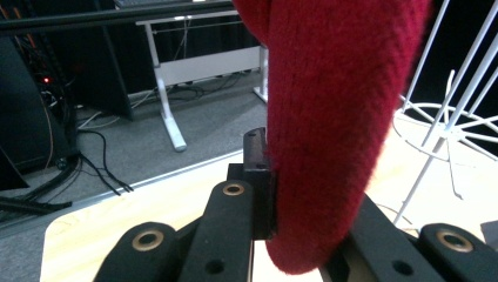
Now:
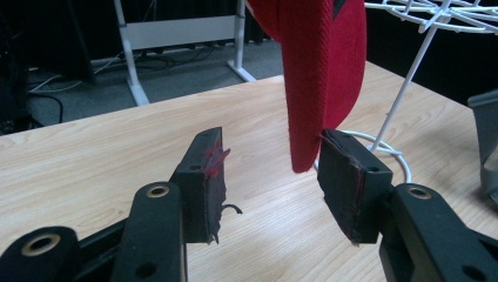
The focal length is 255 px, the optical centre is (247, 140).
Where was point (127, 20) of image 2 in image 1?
[160, 60]
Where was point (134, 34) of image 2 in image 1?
[167, 72]
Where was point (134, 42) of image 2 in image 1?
[167, 79]
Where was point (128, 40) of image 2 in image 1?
[162, 78]
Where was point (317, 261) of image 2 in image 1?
out of view
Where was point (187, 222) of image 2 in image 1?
on the gripper
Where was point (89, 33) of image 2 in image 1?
[127, 71]
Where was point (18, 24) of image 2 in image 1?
[70, 71]
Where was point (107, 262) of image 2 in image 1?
on the gripper
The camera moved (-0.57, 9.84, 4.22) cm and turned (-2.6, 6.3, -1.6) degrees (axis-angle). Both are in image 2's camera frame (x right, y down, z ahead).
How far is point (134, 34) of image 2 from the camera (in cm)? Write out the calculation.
Same point in image 1: (167, 72)
Lens distortion: small
Without the rotation = (167, 72) rotated by (2.6, -6.3, 1.6) degrees = (136, 54)
Parallax in y = 54 - 34 = 20 px
Pixels from centre = 54 - 140 = -86 px
Depth = (focal length * move down - pixels from centre * move ahead) / parallax = (255 * 9.84 - (-86) * 4.22) / 20 = (2509.2 - (-362.92)) / 20 = 2872.12 / 20 = 143.6 cm
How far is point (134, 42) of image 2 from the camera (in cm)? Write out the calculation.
Same point in image 1: (167, 79)
Lens distortion: small
Without the rotation = (167, 79) rotated by (2.6, -6.3, 1.6) degrees = (136, 61)
Parallax in y = 61 - 42 = 19 px
Pixels from centre = 61 - 140 = -79 px
Depth = (focal length * move down - pixels from centre * move ahead) / parallax = (255 * 9.84 - (-79) * 4.22) / 19 = (2509.2 - (-333.38)) / 19 = 2842.58 / 19 = 149.6 cm
